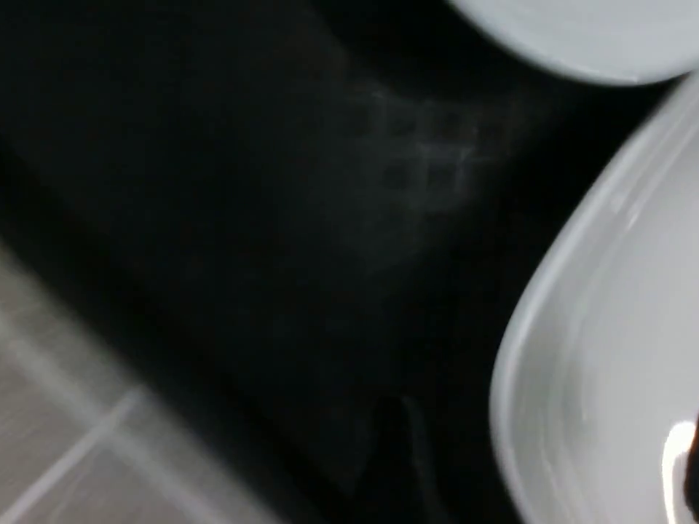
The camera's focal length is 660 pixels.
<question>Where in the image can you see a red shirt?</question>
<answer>The camera can't see the red shirt from here.</answer>
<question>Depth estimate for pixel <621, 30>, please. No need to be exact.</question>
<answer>Approx. 14 cm</answer>
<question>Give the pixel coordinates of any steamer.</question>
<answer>I don't see any steamer in this image.</answer>
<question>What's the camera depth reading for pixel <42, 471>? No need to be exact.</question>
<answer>Approx. 13 cm</answer>
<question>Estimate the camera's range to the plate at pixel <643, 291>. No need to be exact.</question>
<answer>Approx. 15 cm</answer>
